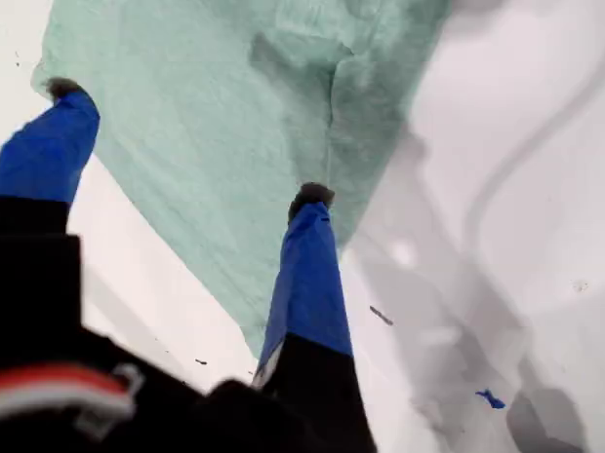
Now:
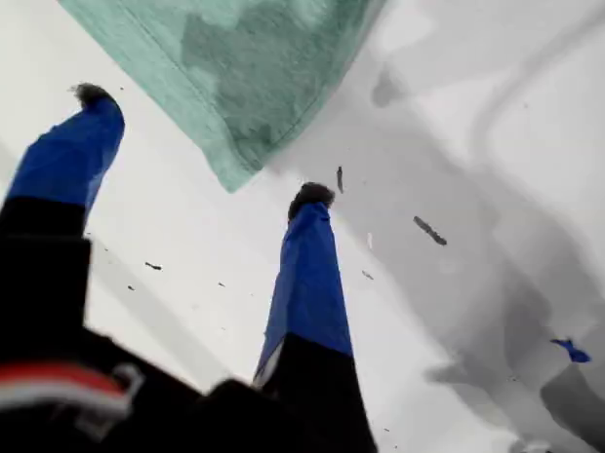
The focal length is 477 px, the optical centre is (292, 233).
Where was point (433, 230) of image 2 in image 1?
[383, 315]
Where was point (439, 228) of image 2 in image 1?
[387, 314]
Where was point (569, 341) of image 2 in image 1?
[487, 392]
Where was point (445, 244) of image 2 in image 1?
[392, 324]
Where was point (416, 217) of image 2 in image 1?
[371, 306]
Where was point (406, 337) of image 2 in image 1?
[379, 402]
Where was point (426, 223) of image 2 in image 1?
[378, 310]
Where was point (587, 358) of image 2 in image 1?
[503, 405]
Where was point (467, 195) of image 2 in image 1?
[398, 288]
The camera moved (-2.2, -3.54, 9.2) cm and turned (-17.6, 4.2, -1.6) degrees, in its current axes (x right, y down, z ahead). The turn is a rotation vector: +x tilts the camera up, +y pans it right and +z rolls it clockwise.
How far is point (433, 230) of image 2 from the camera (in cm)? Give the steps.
Match in image 1: (383, 315)
Lens distortion: small
Corrected for the turn = (383, 315) rotated by (17.6, -4.2, 1.6) degrees = (346, 169)
Shift in x = 346 - 433 = -87 px
Pixels from centre = 346 - 292 = 54 px
Depth = (focal length · move right - pixels from centre · move ahead) / shift = (477 · (-2.2) - 54 · 9.2) / (-87) = (-1049.4 - 496.8) / (-87) = -1546.2 / (-87) = 17.8 cm
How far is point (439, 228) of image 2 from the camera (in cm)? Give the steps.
Match in image 1: (387, 314)
Lens distortion: small
Corrected for the turn = (387, 314) rotated by (17.6, -4.2, 1.6) degrees = (350, 168)
Shift in x = 350 - 439 = -89 px
Pixels from centre = 350 - 292 = 58 px
Depth = (focal length · move right - pixels from centre · move ahead) / shift = (477 · (-2.2) - 58 · 9.2) / (-89) = (-1049.4 - 533.6) / (-89) = -1583 / (-89) = 17.8 cm
